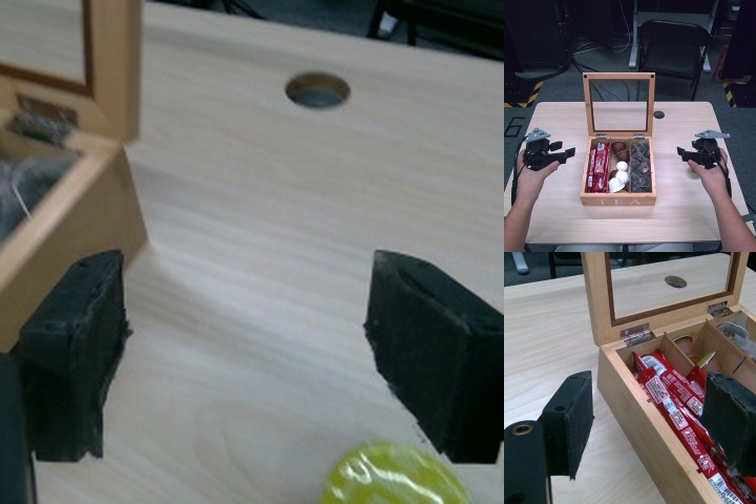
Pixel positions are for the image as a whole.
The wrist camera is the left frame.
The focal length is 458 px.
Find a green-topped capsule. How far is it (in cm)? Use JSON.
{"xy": [391, 475], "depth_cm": 16.0}
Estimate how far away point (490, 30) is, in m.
0.82
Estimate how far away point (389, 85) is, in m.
0.35
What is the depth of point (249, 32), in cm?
40.9
